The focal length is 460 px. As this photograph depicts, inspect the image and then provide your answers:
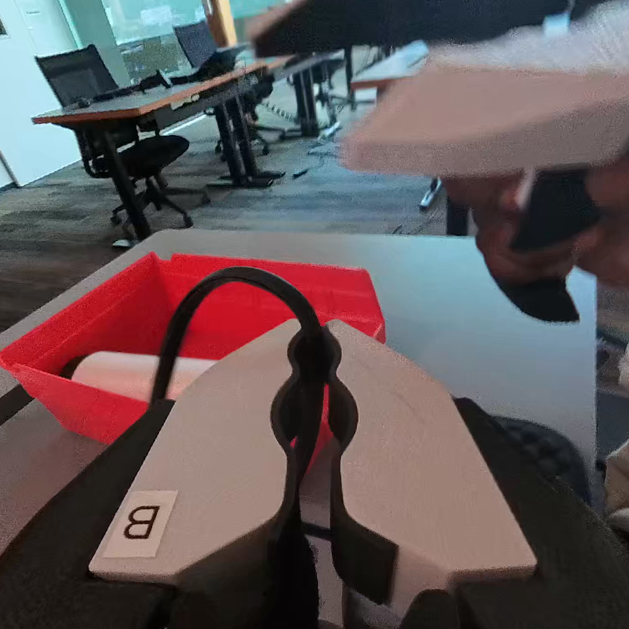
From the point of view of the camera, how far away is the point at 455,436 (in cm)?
8.3

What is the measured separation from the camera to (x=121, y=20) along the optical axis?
16.833 ft

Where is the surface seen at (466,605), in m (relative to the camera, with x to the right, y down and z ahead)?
(0.020, 0.039, 0.056)

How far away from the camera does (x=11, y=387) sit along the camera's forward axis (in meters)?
0.549

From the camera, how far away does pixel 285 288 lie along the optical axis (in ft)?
0.417

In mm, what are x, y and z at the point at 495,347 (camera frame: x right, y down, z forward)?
(185, 39, 465)

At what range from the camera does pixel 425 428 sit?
0.280 feet

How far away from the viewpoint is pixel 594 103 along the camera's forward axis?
0.276ft

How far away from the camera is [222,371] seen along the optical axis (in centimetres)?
10.3

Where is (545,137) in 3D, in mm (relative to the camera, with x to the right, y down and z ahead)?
(42, -31, 87)

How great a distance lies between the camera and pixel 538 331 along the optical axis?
0.477m

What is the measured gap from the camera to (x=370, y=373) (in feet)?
0.334
